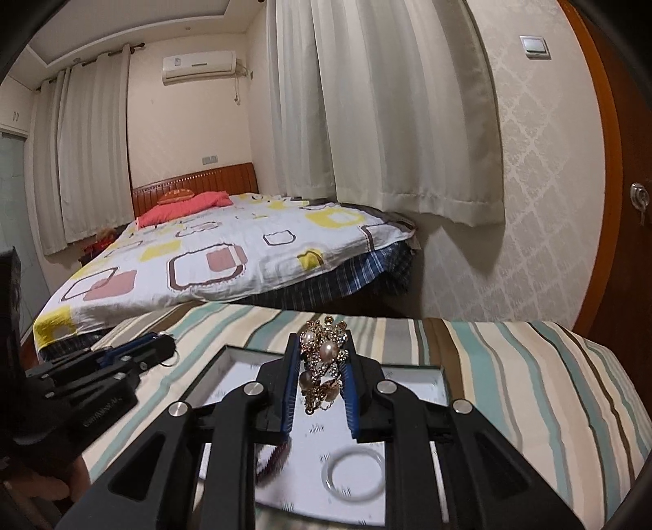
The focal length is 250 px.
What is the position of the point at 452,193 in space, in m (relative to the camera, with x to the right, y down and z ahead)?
(0.426, -0.275, 0.677)

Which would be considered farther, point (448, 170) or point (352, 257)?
point (352, 257)

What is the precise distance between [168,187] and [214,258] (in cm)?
204.0

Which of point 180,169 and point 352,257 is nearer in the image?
point 352,257

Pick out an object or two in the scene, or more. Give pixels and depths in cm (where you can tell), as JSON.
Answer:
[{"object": "pale jade bangle", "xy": [353, 475]}, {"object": "brooch", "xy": [322, 367], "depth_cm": 10.7}, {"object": "tray", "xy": [212, 367], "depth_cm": 34.0}]

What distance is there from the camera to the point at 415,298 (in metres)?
1.092

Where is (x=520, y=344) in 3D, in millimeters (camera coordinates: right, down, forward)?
(370, 118, 333)

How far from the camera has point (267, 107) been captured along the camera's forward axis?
74.99 inches

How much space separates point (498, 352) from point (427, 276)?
0.693 meters

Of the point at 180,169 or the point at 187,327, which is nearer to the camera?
the point at 187,327

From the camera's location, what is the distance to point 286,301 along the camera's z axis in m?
0.807

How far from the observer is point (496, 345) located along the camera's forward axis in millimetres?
351

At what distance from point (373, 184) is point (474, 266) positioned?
1.678 feet

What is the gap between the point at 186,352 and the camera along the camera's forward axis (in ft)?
1.337

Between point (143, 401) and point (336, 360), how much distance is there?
375mm

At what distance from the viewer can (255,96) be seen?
6.738 ft

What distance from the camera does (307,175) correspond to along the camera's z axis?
4.296ft

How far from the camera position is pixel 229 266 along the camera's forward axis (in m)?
0.755
